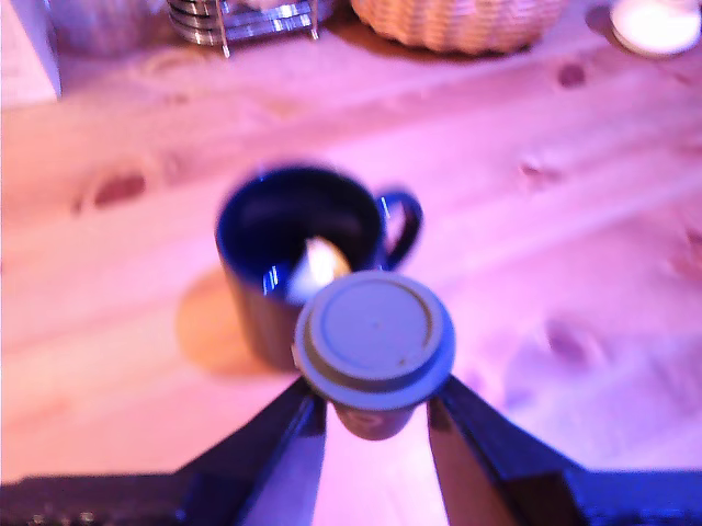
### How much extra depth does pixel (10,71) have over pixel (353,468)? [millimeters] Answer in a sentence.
The distance from the camera to pixel (10,71) exceeds that to pixel (353,468) by 110 millimeters.

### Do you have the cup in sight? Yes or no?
Yes.

